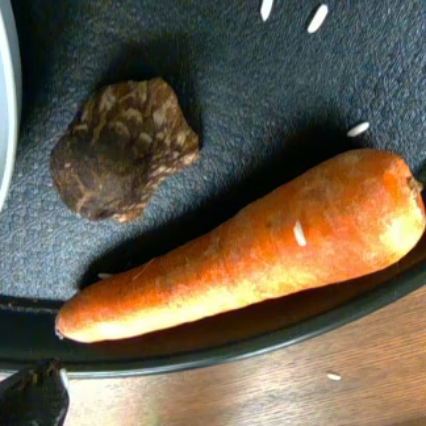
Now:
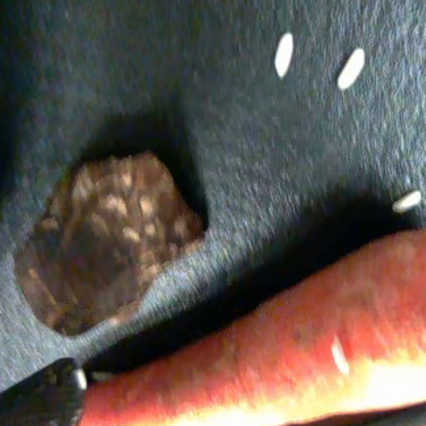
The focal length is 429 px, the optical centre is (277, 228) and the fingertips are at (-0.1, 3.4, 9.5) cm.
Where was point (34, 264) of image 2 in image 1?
[68, 156]
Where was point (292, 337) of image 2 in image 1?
[265, 224]
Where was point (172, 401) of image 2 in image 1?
[168, 283]
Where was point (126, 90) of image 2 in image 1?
[144, 26]
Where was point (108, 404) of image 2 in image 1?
[114, 290]
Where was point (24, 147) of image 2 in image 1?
[57, 71]
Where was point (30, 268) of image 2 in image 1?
[66, 161]
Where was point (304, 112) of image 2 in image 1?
[281, 52]
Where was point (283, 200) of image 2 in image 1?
[262, 124]
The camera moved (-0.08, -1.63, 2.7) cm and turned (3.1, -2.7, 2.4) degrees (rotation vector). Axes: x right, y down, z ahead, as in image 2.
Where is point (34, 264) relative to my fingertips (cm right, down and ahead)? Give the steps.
Match in image 1: (68, 156)
Lens distortion: small
Corrected for the turn = (68, 156) rotated by (-3.1, 2.7, -2.4) degrees = (92, 189)
Shift in y = 189 - 264 = -75 px
Pixels from centre = 189 - 228 = -39 px
Depth = (focal length · move down - pixels from centre · move ahead) / shift = (429 · (-1.63) - (-39) · 2.7) / (-75) = (-699.27 - (-105.3)) / (-75) = -593.97 / (-75) = 7.9 cm
Right of the camera = (x - centre x) · depth / focal length = (34 - 277) · 7.9 / 429 = -4.5 cm
Down from the camera = (y - centre y) · depth / focal length = (264 - 228) · 7.9 / 429 = 0.7 cm
From the fingertips = (right, down, depth) - fingertips = (-4.5, 0.7, 7.9) - (-0.1, 3.4, 9.5) = (-4.4, -2.7, -1.6) cm
Would closing now pinch that exact spot? no
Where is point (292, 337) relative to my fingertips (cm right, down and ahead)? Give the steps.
Match in image 1: (265, 224)
Lens distortion: small
Corrected for the turn = (265, 224) rotated by (-3.1, 2.7, -2.4) degrees = (286, 247)
Shift in y = 247 - 337 = -90 px
Pixels from centre = 247 - 228 = 19 px
Depth = (focal length · move down - pixels from centre · move ahead) / shift = (429 · (-1.63) - 19 · 2.7) / (-90) = (-699.27 - 51.3) / (-90) = -750.57 / (-90) = 8.3 cm
Right of the camera = (x - centre x) · depth / focal length = (292 - 277) · 8.3 / 429 = 0.3 cm
Down from the camera = (y - centre y) · depth / focal length = (337 - 228) · 8.3 / 429 = 2.1 cm
From the fingertips = (right, down, depth) - fingertips = (0.3, 2.1, 8.3) - (-0.1, 3.4, 9.5) = (0.4, -1.3, -1.2) cm
Would closing now pinch that exact spot? maybe
